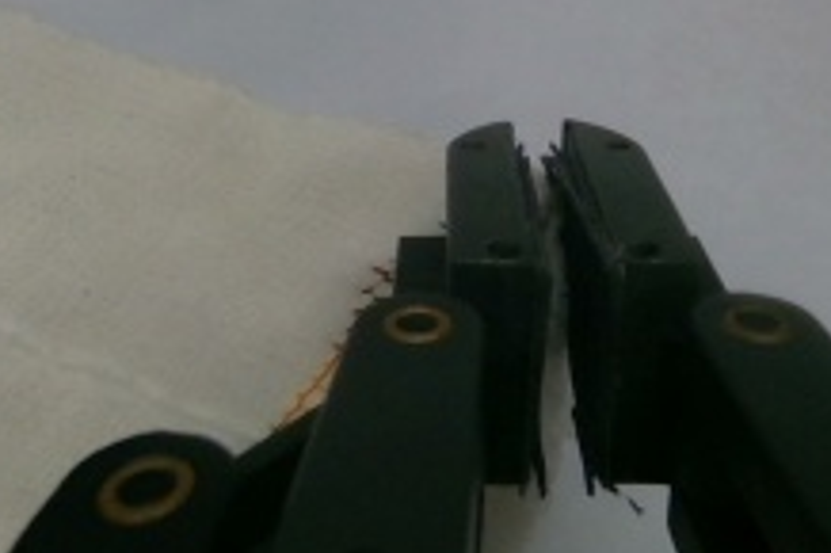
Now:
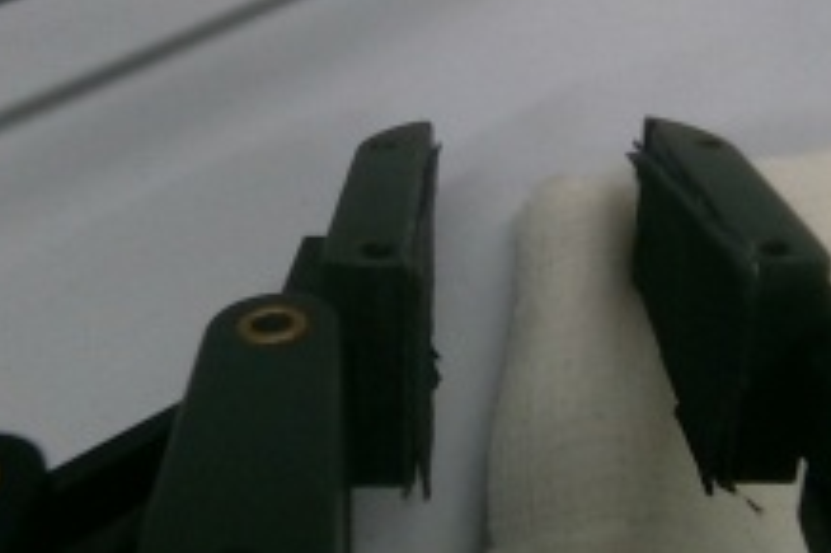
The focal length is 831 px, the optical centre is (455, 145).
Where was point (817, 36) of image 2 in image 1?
out of view
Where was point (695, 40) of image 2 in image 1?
out of view
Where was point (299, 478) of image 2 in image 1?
on the gripper
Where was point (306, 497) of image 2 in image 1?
on the gripper
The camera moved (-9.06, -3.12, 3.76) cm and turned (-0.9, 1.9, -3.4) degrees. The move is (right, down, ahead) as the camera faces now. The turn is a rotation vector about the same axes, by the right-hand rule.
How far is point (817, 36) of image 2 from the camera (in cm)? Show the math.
Same point in image 1: out of view, so can't triangulate
Estimated depth ~ 14.5 cm
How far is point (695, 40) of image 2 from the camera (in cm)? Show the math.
Same point in image 1: out of view, so can't triangulate
Estimated depth ~ 14.1 cm
